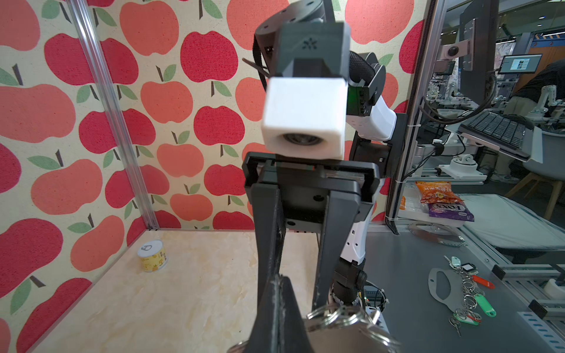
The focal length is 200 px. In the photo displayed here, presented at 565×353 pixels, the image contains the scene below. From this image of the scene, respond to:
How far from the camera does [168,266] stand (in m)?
0.664

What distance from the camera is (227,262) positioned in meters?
0.668

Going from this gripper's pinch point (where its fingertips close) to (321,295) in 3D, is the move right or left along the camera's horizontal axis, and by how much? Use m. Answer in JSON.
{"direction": "right", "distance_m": 0.029}

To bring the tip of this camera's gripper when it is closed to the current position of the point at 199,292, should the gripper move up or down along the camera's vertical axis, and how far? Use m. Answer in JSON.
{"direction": "down", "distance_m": 0.275}

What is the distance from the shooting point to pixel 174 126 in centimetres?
72.4

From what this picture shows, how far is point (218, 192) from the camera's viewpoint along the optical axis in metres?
0.817

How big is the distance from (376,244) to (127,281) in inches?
32.86

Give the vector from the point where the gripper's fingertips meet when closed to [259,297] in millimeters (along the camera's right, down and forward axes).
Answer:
(-10, 21, 28)

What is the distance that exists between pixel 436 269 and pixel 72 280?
109.9 centimetres

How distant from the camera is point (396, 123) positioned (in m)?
0.391

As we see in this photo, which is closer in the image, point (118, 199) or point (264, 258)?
point (264, 258)

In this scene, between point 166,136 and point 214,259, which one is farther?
point 166,136

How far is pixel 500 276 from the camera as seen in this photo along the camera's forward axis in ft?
1.905

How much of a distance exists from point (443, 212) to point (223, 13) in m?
1.016

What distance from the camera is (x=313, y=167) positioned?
15.2 centimetres

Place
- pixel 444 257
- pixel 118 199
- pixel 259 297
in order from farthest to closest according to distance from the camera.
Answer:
pixel 118 199, pixel 444 257, pixel 259 297

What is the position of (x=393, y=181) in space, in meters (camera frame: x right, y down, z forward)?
(0.432, 0.028, 0.737)

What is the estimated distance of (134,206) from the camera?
0.817m

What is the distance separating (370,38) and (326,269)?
67.8 cm

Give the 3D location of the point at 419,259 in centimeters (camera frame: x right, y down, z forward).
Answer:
(46.4, 26.6, 64.7)

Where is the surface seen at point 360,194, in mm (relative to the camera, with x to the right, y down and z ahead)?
(57, 14, 136)

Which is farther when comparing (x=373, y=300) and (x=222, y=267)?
(x=222, y=267)

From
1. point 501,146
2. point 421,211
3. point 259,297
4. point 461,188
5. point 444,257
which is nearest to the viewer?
point 259,297

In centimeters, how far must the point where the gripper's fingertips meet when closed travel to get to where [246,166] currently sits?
9.3

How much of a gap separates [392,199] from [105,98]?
3.554ft

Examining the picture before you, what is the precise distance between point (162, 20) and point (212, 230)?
740mm

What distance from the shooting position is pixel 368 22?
57.4 cm
